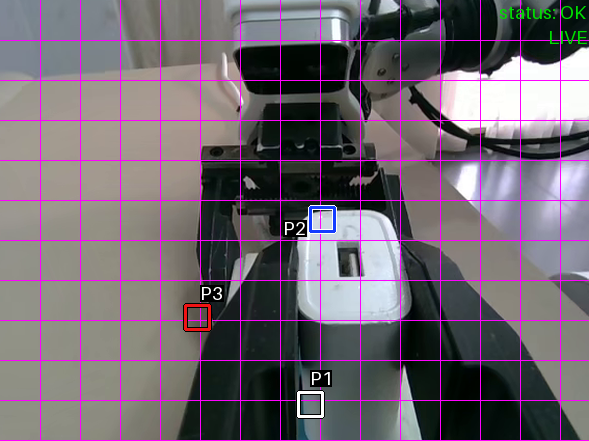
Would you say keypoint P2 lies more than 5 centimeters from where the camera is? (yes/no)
Yes.
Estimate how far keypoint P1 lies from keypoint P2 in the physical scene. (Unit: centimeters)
Roughly 4.2 centimeters in a straight line.
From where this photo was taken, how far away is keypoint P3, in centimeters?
Keypoint P3 sits about 18.2 centimeters away.
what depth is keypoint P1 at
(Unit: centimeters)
8.9 centimeters or so.
